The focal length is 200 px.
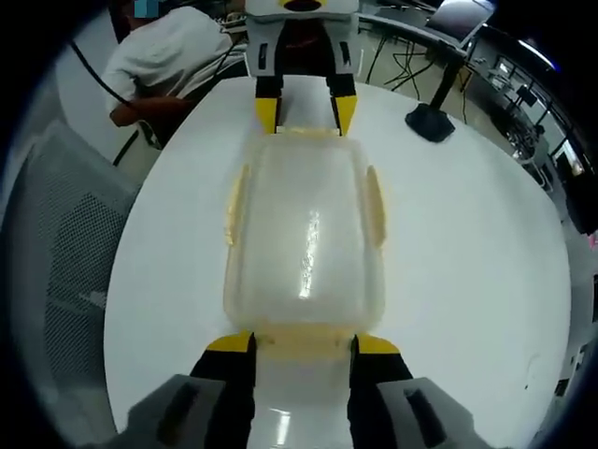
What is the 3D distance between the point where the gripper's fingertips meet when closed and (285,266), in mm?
42

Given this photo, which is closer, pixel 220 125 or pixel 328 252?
pixel 328 252

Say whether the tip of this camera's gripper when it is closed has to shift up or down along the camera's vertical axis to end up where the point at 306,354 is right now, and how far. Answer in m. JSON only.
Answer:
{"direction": "down", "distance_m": 0.019}

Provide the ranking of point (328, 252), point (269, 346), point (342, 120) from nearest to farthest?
point (269, 346)
point (328, 252)
point (342, 120)

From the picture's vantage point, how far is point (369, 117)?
0.207m

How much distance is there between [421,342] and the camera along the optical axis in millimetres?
117

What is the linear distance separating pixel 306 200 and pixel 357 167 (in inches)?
2.53

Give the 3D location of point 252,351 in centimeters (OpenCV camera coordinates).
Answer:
(-2.5, 5.9, 8.8)

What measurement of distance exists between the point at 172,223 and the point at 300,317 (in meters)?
0.135

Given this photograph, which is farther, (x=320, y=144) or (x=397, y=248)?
(x=320, y=144)

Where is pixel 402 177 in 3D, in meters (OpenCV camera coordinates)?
(0.102, -0.061, 0.172)

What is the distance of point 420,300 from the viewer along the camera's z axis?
0.130 m

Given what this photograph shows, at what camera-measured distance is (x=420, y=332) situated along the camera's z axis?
0.120m

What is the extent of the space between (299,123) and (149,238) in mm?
198

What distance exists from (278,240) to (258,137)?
12.1 centimetres

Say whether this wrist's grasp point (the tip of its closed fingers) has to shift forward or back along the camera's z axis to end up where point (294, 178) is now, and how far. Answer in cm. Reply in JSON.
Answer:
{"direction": "forward", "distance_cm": 2.8}

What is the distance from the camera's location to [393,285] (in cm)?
13.4

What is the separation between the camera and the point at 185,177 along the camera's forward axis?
168mm

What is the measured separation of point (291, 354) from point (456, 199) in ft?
0.732

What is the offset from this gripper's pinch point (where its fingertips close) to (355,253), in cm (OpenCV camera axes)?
(2.9, -4.4, 1.1)

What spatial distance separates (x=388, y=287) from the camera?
0.134 m

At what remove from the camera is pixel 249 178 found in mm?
156

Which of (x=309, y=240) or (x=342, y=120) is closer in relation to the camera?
(x=309, y=240)

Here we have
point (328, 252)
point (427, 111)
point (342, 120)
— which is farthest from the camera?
point (427, 111)

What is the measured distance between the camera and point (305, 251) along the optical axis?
135mm

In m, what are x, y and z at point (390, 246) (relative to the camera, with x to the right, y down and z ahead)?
(0.071, 0.007, 0.145)

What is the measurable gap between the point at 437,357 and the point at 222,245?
201 mm
